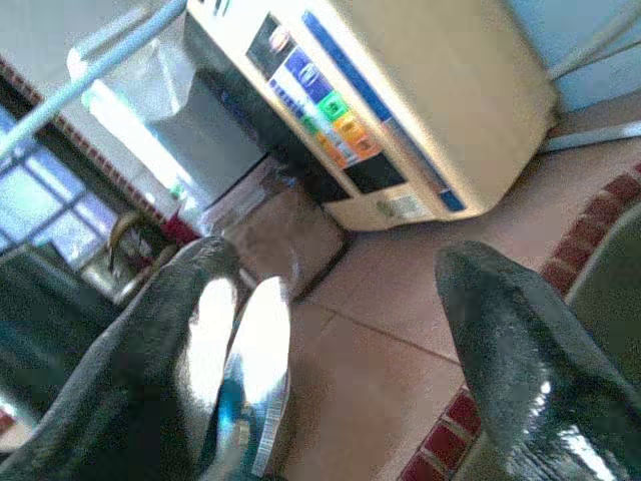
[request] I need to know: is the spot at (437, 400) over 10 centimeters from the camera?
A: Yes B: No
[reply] A
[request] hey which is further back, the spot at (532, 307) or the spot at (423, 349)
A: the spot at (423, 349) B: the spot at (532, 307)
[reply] A
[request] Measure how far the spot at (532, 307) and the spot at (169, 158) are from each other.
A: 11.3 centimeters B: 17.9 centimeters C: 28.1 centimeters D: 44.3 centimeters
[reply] D
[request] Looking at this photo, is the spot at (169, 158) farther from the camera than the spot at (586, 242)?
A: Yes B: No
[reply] A
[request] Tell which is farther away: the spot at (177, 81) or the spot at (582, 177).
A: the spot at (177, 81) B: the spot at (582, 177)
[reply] A
